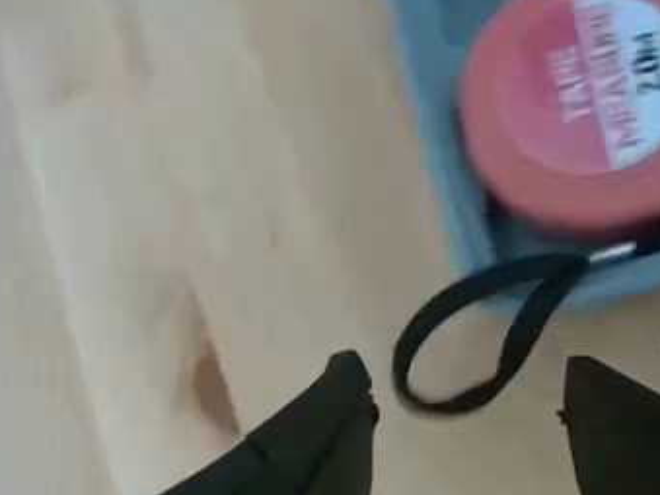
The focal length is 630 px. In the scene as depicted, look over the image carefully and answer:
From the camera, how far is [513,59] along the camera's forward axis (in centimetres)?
13.5

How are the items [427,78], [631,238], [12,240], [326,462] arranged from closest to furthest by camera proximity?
1. [326,462]
2. [631,238]
3. [427,78]
4. [12,240]

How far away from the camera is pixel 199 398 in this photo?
0.184m

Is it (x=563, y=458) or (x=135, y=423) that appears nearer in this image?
(x=563, y=458)

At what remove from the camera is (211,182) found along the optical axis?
19.7 centimetres

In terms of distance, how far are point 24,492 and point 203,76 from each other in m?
0.138

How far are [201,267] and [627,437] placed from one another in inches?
5.52

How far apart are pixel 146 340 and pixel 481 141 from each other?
117mm

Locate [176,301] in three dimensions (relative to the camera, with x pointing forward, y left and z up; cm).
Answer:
(19.4, 4.4, -1.6)

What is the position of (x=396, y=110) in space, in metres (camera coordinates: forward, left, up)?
(0.176, -0.019, 0.038)

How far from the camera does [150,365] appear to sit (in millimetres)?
193

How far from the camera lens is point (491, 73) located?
13.7 centimetres

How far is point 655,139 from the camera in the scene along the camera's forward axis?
0.118 meters

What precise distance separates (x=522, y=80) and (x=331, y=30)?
0.075 m

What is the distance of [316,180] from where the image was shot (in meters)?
0.182

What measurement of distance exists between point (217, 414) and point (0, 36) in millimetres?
162

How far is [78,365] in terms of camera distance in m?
0.204

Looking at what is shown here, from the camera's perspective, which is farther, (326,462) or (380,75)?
(380,75)

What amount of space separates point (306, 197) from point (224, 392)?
59mm

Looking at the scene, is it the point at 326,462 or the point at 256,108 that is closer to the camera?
the point at 326,462

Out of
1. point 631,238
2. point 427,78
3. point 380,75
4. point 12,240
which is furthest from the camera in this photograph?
point 12,240

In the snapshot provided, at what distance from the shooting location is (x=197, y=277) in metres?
0.193

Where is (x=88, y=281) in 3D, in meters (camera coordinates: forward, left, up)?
(0.209, 0.074, -0.011)
